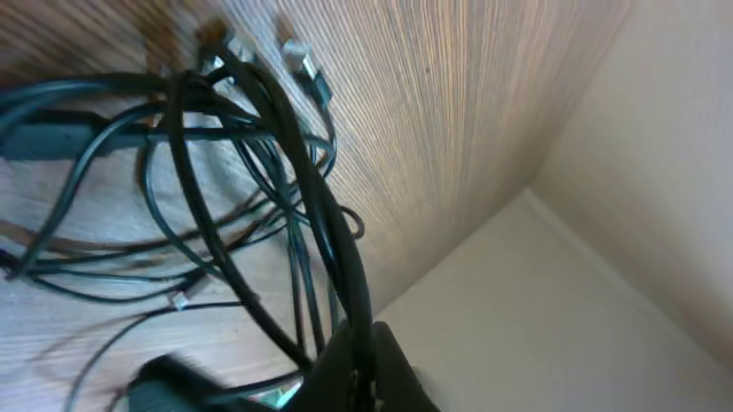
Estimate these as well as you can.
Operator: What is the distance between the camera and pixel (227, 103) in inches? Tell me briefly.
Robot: Roughly 5.4 inches from the viewpoint.
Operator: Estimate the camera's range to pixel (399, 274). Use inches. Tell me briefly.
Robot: Estimated at 27.2 inches.
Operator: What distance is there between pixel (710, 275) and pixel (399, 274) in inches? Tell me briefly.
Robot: Around 21.1 inches.
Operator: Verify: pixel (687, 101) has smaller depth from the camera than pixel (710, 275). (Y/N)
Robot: Y.
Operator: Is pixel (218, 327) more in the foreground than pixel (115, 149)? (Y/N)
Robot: N.
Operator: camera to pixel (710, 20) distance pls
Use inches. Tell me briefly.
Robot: 14.3 inches.
